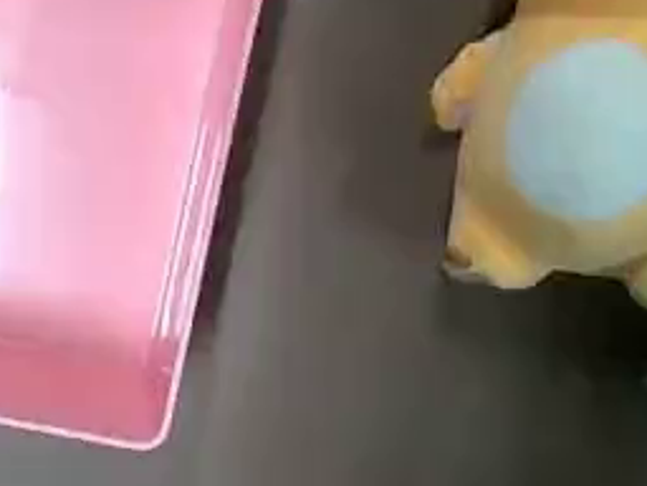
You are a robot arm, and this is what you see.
What's the depth of point <339, 206> in this frame? (Unit: mm) Just the number.
591
camera to point <314, 411> distance pls
(Unit: mm) Just the number.
612
How far from the camera would you say point <157, 239> is? (Unit: mm) Just the number.
573
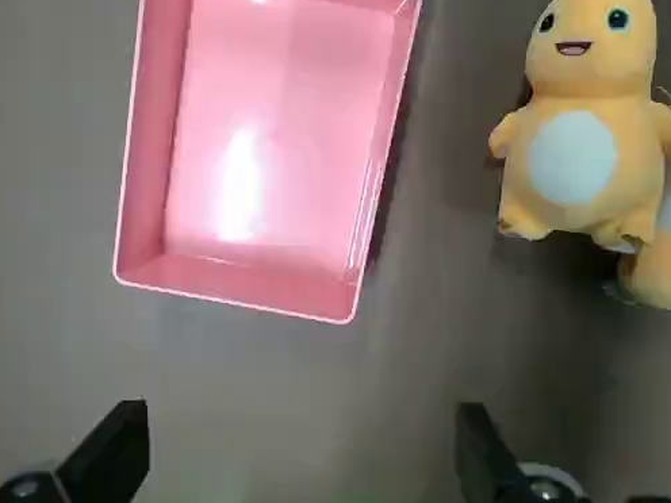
What's the depth of point <391, 440> in this frame? (Unit: mm) Just the number.
665
camera to point <314, 84> distance pls
(Unit: mm) Just the number.
561
How far from the camera would you say point <273, 338> is? (Unit: mm) Just the number.
633
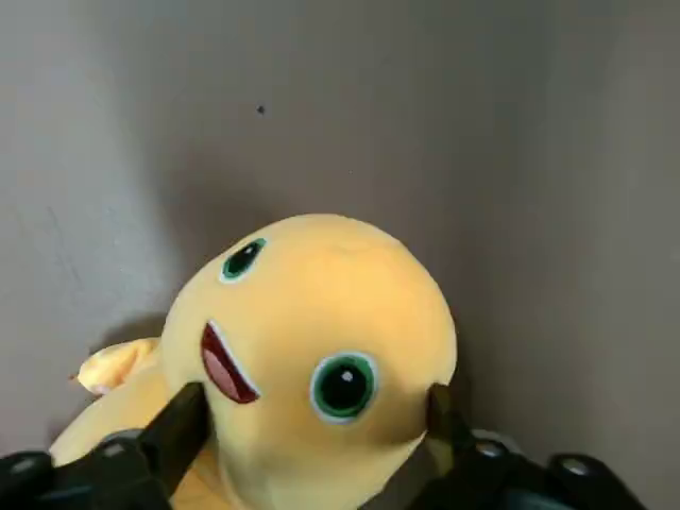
What's the depth of point <341, 193> in this frame? (Unit: mm) Just the number.
215
camera to point <640, 274> distance pls
(Unit: mm) Just the number.
249
How far from the camera would you say point <563, 158> is? (Unit: mm) Just the number.
222
